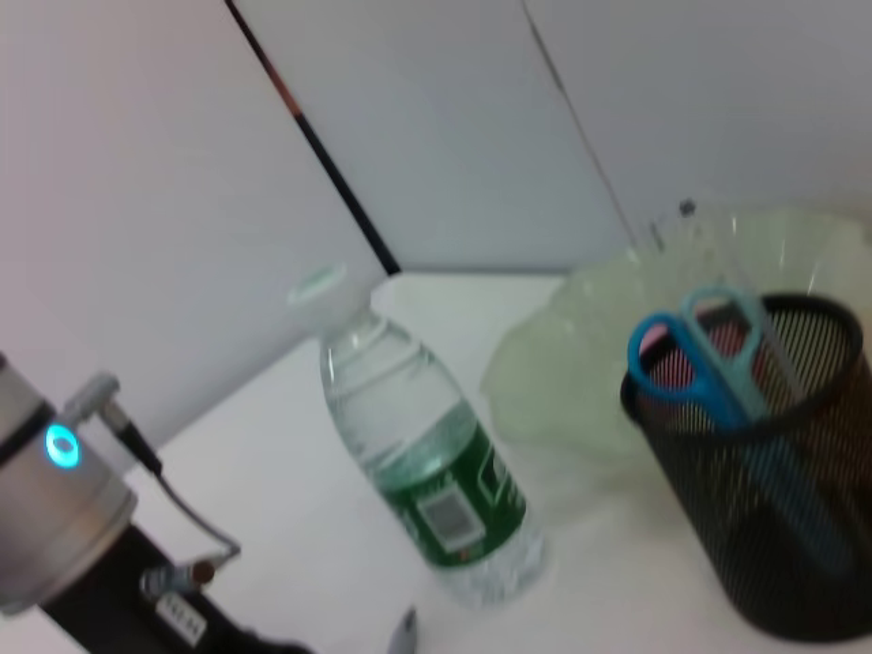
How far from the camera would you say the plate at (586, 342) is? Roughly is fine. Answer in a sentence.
Seen from the camera, the plate at (586, 342) lies at a depth of 52cm.
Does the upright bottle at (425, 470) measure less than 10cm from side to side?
Yes.
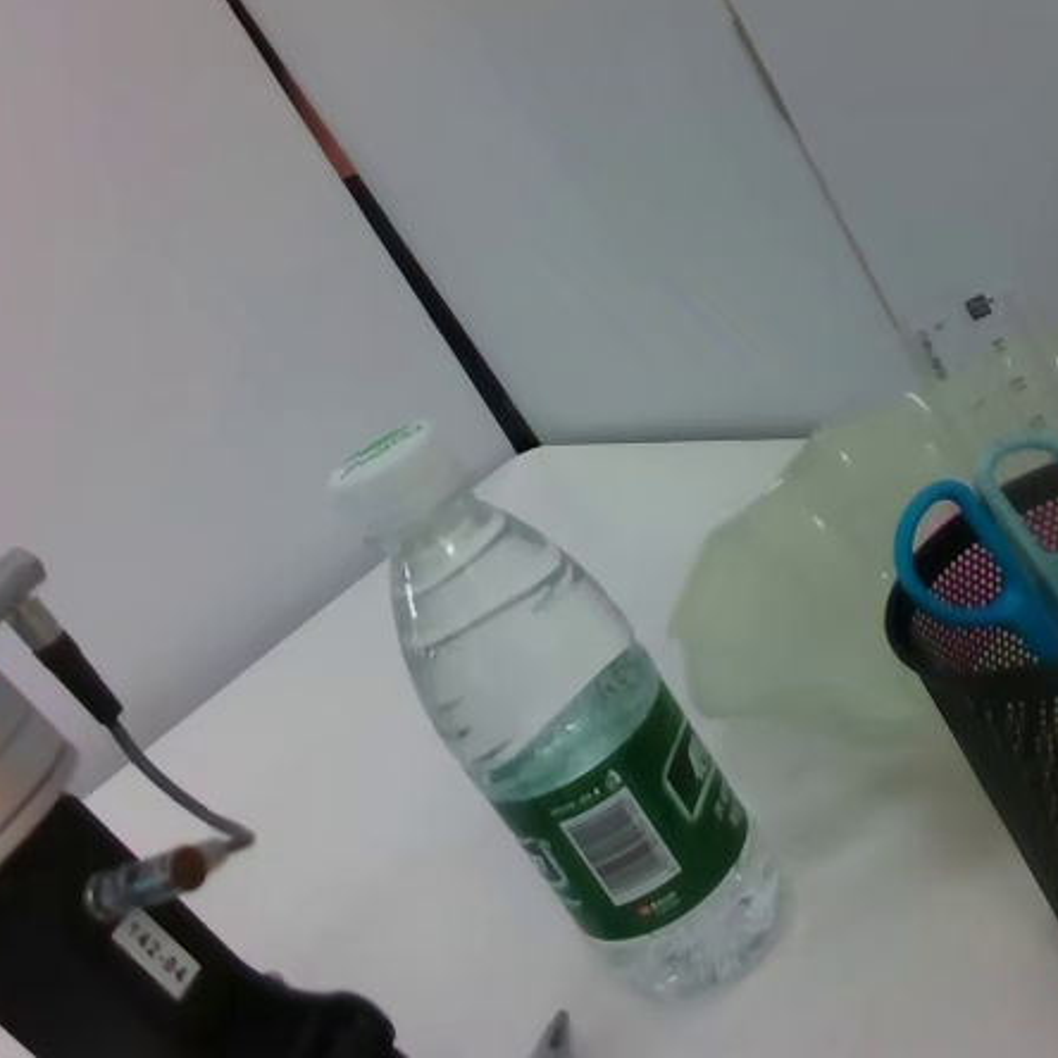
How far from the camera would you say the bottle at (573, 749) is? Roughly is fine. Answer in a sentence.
Seen from the camera, the bottle at (573, 749) lies at a depth of 38cm.
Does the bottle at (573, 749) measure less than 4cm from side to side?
No.
